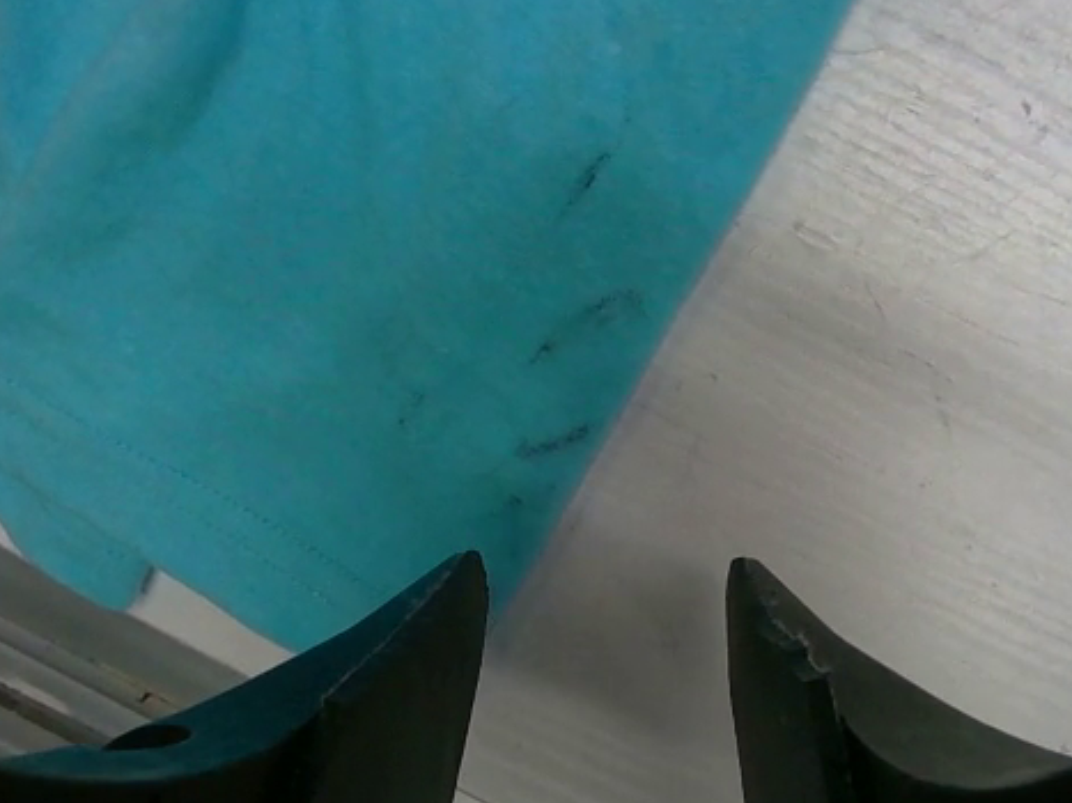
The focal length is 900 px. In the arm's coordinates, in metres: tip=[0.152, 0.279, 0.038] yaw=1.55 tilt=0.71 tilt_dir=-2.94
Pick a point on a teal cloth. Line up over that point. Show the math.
Teal cloth: at (315, 221)
Spot straight below the gripper: (629, 548)
Gap right in the picture ≈ -0.056 m
Gap up in the picture ≈ 0.059 m
Picture right, in the arm's axes = (cos(yaw), sin(yaw)) = (cos(1.55), sin(1.55)) = (0.021, 1.000)
Picture up, in the arm's axes = (-sin(yaw), cos(yaw)) = (-1.000, 0.021)
Move = gap right * picture right + gap up * picture up = -0.056 * (0.021, 1.000) + 0.059 * (-1.000, 0.021) = (-0.060, -0.055) m
New position = tip + move = (0.152, 0.279) + (-0.060, -0.055) = (0.092, 0.224) m
Distance to move = sqrt((-0.060)^2 + (-0.055)^2) = 0.081 m
Lined up before moving (within 0.02 m)? 0.081 >= 0.02, so no
